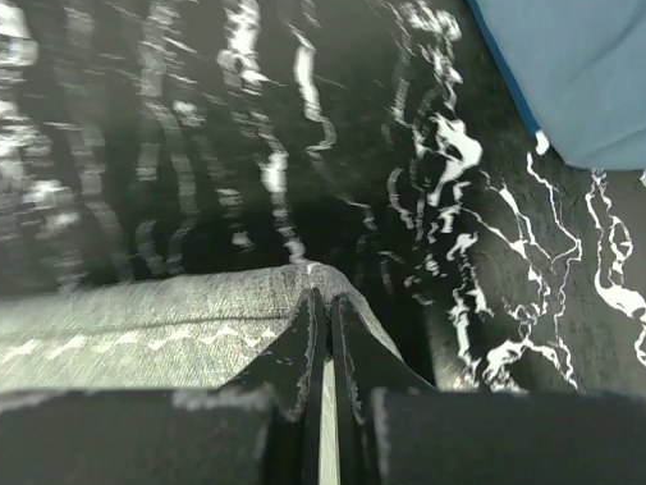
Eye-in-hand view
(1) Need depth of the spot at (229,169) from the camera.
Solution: ~0.360m
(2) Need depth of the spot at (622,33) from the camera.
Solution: ~0.255m
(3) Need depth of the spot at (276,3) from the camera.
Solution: ~0.342m
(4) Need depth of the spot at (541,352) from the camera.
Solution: ~0.321m
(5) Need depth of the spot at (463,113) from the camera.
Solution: ~0.320m
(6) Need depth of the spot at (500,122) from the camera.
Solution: ~0.316m
